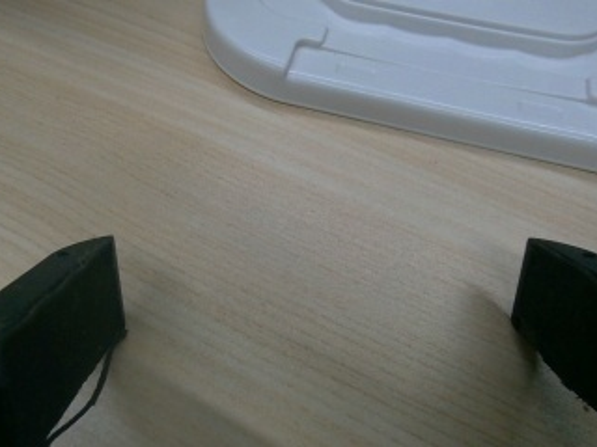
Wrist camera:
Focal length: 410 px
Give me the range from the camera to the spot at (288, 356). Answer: Estimated at 93 mm.
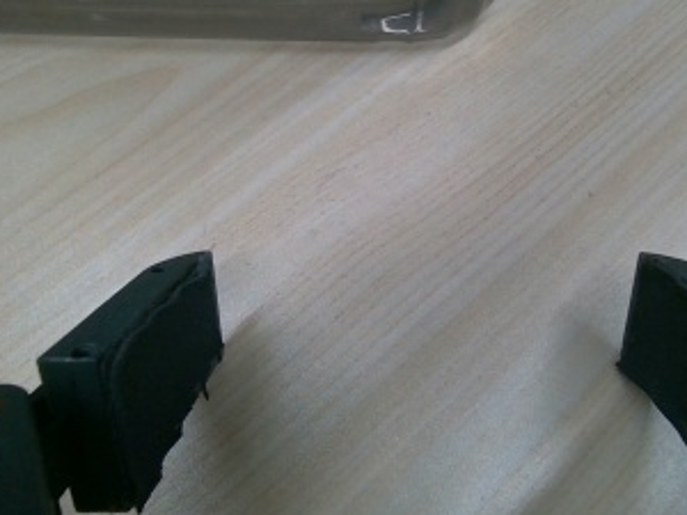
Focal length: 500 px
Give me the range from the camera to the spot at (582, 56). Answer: Estimated at 138 mm.
